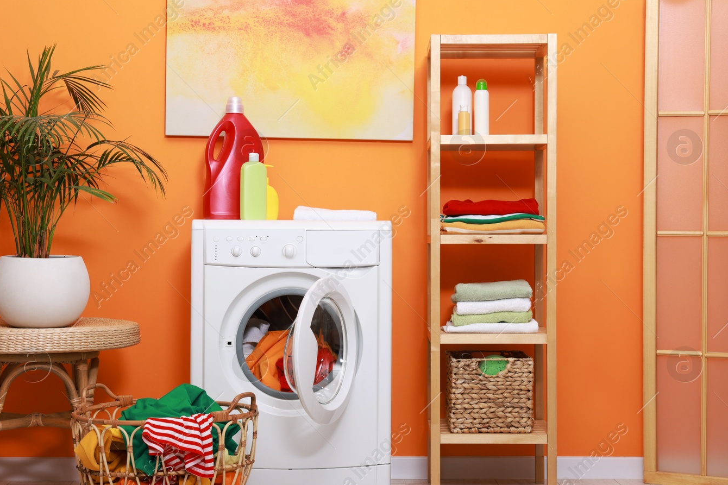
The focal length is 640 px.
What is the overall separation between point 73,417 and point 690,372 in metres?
2.01

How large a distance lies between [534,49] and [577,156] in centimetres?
42

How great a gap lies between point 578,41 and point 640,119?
1.17 ft

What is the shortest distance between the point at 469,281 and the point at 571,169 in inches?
21.6

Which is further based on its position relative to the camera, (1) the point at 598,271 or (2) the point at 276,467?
(1) the point at 598,271

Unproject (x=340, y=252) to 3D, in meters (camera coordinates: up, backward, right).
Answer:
(-0.03, -1.94, -0.07)

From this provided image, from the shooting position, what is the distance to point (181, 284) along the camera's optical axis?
7.57 ft

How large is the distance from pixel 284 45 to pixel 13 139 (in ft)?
3.08

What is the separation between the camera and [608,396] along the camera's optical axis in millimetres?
2320

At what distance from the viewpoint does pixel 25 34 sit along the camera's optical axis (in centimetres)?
229

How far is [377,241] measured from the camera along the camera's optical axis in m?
1.96

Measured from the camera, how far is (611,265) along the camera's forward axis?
2326 mm

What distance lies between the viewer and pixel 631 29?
2.33 meters

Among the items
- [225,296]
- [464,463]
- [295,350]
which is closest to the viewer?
[295,350]

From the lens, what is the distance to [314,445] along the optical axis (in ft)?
6.37

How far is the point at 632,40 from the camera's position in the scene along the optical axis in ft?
7.64

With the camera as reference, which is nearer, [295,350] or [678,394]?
[295,350]

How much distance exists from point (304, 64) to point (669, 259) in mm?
1464

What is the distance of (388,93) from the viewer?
2.30 metres

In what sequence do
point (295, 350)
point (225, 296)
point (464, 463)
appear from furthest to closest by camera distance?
1. point (464, 463)
2. point (225, 296)
3. point (295, 350)

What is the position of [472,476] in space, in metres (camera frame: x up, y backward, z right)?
(-0.84, -2.28, 0.39)

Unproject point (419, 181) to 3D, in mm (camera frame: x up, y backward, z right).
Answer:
(220, -2327, 199)
